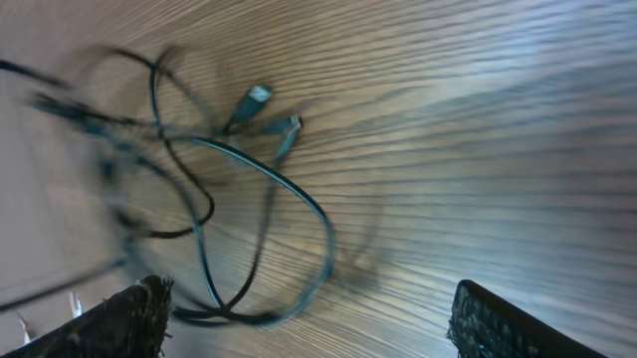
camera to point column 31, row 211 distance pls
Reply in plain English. The estimated depth of point column 31, row 211 from the camera is 768 millimeters.
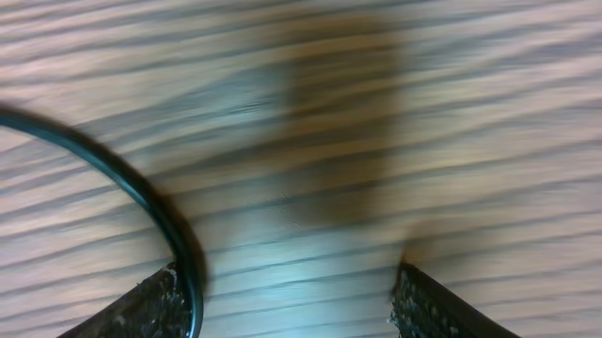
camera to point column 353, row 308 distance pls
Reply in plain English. The estimated depth of point column 353, row 308 from the camera is 101 millimeters.
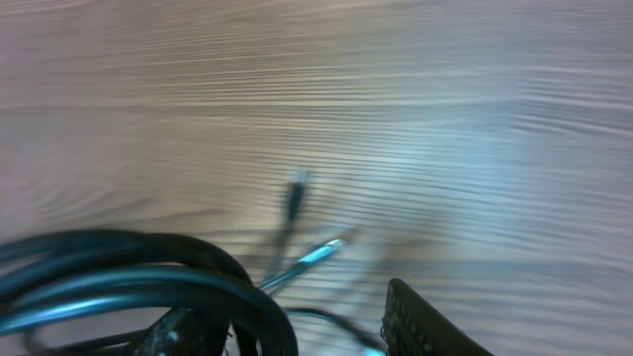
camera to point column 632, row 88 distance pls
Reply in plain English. The estimated depth of point column 632, row 88 from the camera is 195 millimeters.
